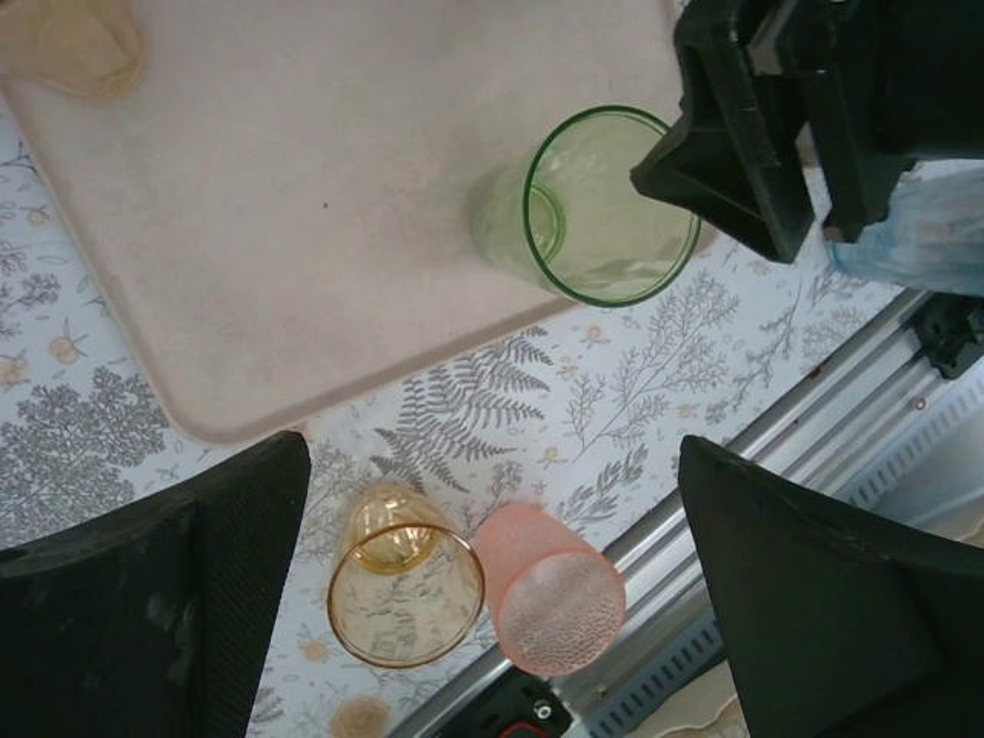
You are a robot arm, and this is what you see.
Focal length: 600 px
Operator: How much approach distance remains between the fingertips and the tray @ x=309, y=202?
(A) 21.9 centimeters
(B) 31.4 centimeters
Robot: (A)
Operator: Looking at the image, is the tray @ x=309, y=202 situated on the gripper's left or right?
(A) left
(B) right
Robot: (A)
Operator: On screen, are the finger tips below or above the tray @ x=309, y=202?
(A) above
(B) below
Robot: (B)
